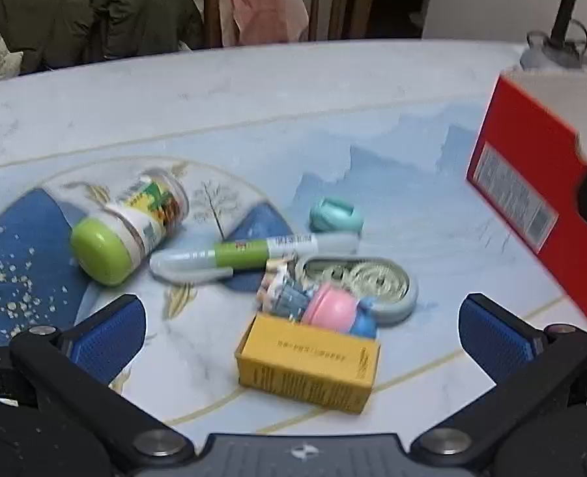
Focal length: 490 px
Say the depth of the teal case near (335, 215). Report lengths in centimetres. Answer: around 34.7 cm
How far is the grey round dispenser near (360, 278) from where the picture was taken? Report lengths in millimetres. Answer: around 314 mm
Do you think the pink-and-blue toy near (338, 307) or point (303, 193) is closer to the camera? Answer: the pink-and-blue toy near (338, 307)
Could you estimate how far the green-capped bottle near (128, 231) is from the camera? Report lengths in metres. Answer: around 0.289 m
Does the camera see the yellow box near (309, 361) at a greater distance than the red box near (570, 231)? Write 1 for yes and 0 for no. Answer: 0
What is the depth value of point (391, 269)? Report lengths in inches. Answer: around 12.6 in
